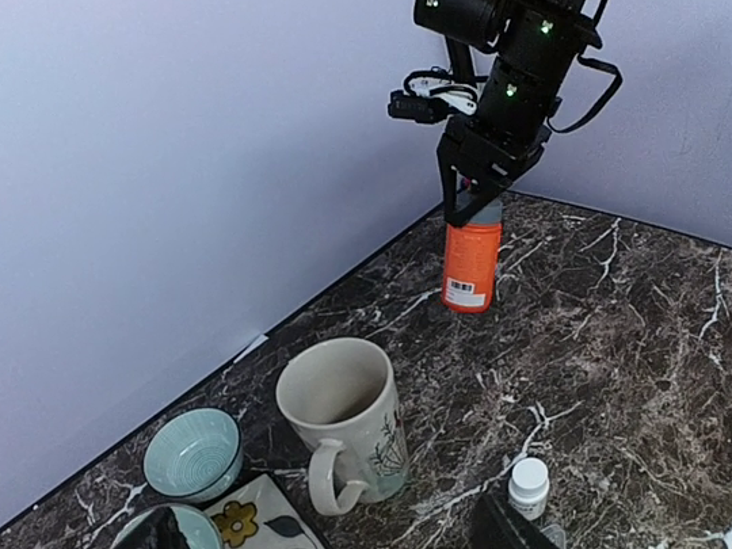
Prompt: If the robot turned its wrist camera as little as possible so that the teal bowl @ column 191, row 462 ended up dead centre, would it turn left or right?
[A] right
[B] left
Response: B

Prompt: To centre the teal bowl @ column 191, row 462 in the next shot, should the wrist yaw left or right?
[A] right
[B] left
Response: B

